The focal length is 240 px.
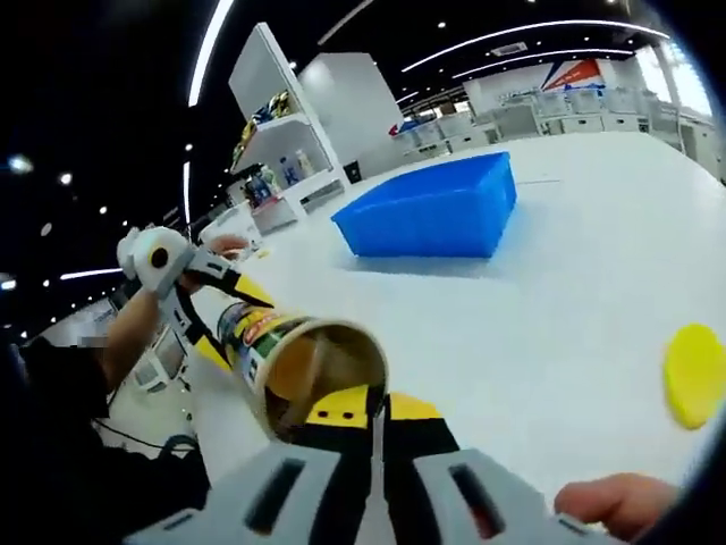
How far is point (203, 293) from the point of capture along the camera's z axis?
840mm

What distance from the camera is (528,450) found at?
0.242 feet

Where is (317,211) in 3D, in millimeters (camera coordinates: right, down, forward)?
(-274, -292, 1080)

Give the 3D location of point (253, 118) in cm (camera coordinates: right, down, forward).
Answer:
(-63.9, -81.4, 94.2)

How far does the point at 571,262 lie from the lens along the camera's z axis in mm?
157

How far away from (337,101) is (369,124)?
1.692 feet

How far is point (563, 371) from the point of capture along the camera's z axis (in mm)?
97

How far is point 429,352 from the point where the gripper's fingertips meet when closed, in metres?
0.043

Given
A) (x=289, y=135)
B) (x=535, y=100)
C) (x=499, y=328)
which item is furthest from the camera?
(x=535, y=100)

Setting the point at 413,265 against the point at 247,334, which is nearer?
the point at 247,334

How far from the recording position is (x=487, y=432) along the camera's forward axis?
0.094m

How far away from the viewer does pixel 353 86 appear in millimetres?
2439

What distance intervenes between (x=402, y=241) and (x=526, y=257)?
5.72 inches

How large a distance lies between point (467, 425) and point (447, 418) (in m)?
0.013

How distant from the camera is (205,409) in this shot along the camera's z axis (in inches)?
7.68

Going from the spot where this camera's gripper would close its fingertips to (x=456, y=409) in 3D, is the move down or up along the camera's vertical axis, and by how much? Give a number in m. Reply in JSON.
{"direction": "down", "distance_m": 0.022}

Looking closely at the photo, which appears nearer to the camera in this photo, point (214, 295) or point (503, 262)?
point (503, 262)

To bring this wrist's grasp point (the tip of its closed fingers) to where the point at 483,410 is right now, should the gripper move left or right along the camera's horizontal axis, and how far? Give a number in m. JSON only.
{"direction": "right", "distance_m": 0.048}

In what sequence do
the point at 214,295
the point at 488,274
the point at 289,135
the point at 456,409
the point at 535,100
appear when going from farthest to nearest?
the point at 535,100 → the point at 289,135 → the point at 214,295 → the point at 488,274 → the point at 456,409

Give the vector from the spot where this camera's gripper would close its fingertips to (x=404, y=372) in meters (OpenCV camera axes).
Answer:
(0.009, 0.013, 0.028)

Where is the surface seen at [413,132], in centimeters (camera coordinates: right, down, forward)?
(43.1, -159.4, 233.9)

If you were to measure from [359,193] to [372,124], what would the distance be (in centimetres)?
232.8

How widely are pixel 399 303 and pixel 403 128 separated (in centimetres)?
281.5

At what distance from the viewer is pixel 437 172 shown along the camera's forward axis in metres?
0.356

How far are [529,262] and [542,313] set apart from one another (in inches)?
2.59

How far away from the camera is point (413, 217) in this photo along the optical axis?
0.810 feet

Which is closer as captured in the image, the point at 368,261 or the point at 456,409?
the point at 456,409
